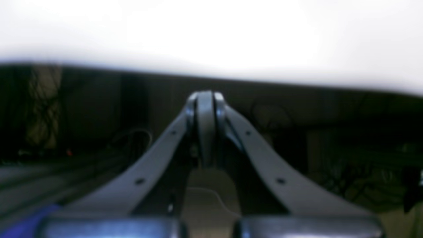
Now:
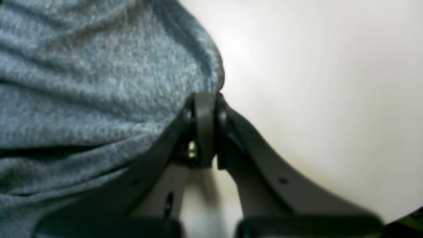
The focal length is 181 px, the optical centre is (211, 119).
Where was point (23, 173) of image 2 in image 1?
out of view
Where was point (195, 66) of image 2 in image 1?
out of view
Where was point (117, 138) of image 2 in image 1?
out of view
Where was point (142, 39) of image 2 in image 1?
out of view
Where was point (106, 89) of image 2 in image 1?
out of view
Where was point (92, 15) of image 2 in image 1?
out of view
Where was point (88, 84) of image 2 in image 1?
out of view
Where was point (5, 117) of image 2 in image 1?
out of view
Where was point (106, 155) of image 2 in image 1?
out of view
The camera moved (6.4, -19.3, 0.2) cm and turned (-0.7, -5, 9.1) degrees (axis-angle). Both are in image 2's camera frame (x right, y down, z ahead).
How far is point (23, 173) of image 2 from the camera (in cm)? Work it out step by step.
Match in image 1: out of view, so can't triangulate
Estimated depth ≈ 12.9 cm
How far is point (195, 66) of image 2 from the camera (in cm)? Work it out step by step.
Match in image 1: out of view, so can't triangulate
Estimated depth ≈ 15.6 cm
